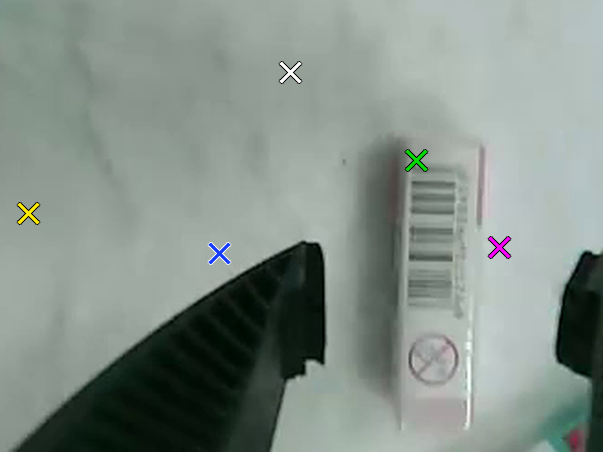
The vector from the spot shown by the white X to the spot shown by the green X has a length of 33 mm.
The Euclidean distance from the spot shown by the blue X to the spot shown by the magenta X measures 62 mm.
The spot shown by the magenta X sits 184 mm from the camera.
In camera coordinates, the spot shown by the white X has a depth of 178 mm.
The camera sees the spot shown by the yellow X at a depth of 181 mm.
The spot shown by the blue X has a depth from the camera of 183 mm.
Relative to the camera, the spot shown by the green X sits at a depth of 177 mm.
